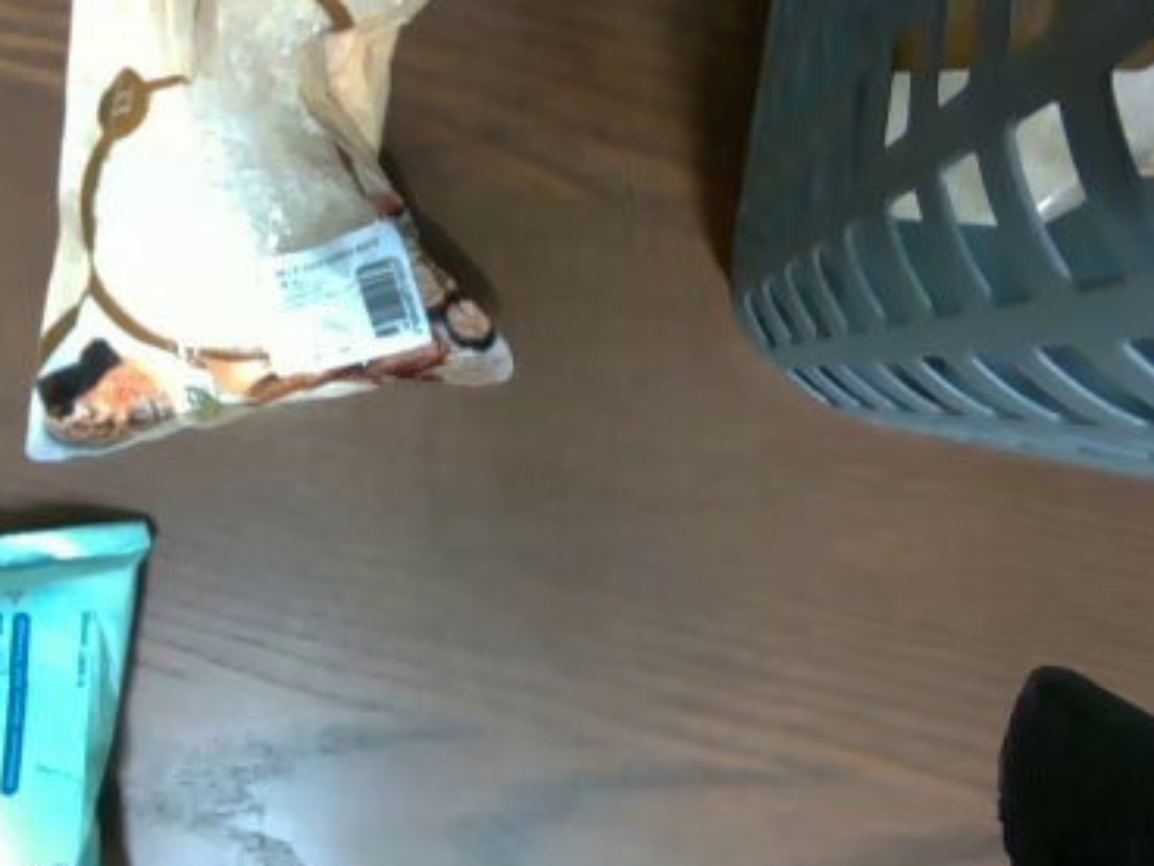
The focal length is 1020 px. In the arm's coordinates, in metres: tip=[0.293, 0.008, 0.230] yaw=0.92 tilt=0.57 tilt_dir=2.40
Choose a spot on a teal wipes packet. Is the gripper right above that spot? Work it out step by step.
Teal wipes packet: pixel (7, 611)
Going straight down, the gripper lands at: (380, 562)
Offset right in the image ≈ -0.109 m
Offset up in the image ≈ -0.012 m
Image right, in the arm's axes = (cos(yaw), sin(yaw)) = (cos(0.92), sin(0.92)) = (0.606, 0.796)
Image up, in the arm's axes = (-sin(yaw), cos(yaw)) = (-0.796, 0.606)
Move = offset right · image right + offset up · image up = -0.109 · (0.606, 0.796) + (-0.012) · (-0.796, 0.606) = (-0.057, -0.094) m
Target = tip + move = (0.293, 0.008) + (-0.057, -0.094) = (0.236, -0.086) m
Distance to move = √((-0.057)² + (-0.094)²) = 0.110 m
Lined up (within 0.02 m)? 0.110 ≥ 0.02, so no
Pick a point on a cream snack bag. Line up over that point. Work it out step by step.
Cream snack bag: pixel (251, 292)
Going straight down, the gripper lands at: (380, 562)
Offset right in the image ≈ -0.041 m
Offset up in the image ≈ 0.084 m
Image right, in the arm's axes = (cos(yaw), sin(yaw)) = (cos(0.92), sin(0.92)) = (0.606, 0.796)
Image up, in the arm's axes = (-sin(yaw), cos(yaw)) = (-0.796, 0.606)
Move = offset right · image right + offset up · image up = -0.041 · (0.606, 0.796) + 0.084 · (-0.796, 0.606) = (-0.092, 0.018) m
Target = tip + move = (0.293, 0.008) + (-0.092, 0.018) = (0.201, 0.026) m
Distance to move = √((-0.092)² + 0.018²) = 0.094 m
Lined up already (within 0.02 m)? 0.094 ≥ 0.02, so no
